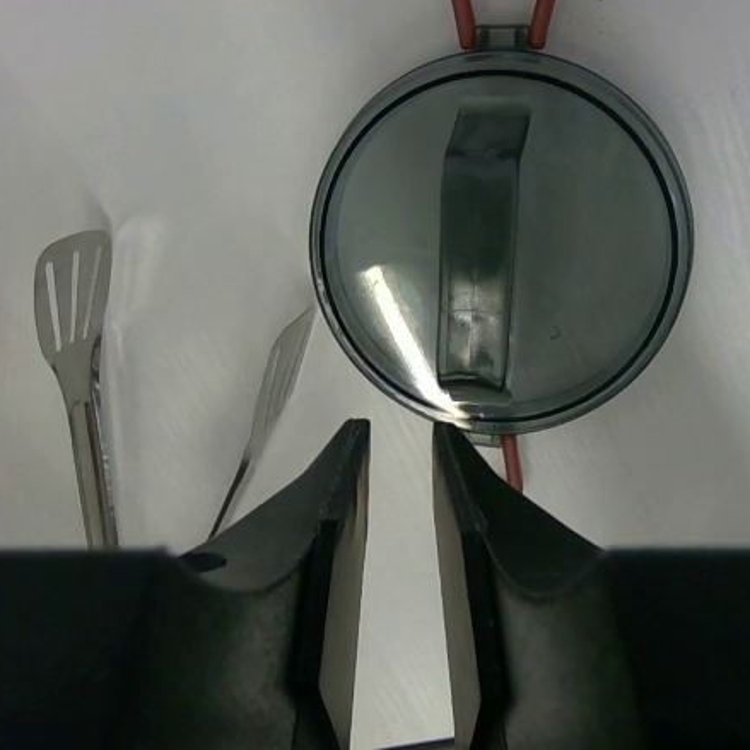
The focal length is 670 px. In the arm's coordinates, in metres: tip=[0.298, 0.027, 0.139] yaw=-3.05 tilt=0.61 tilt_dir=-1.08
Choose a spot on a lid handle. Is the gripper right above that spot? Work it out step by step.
Lid handle: pixel (486, 147)
Going straight down, the gripper lands at: (464, 334)
Error right in the image: about 0.004 m
Error up in the image: about 0.059 m
Image right, in the arm's axes = (cos(yaw), sin(yaw)) = (cos(-3.05), sin(-3.05)) = (-0.996, -0.091)
Image up, in the arm's axes = (-sin(yaw), cos(yaw)) = (0.091, -0.996)
Move = error right * image right + error up * image up = 0.004 * (-0.996, -0.091) + 0.059 * (0.091, -0.996) = (0.001, -0.059) m
New position = tip + move = (0.298, 0.027) + (0.001, -0.059) = (0.299, -0.032) m
Length of the move = sqrt(0.001^2 + (-0.059)^2) = 0.059 m
Lined up (within 0.02 m)? 0.059 >= 0.02, so no
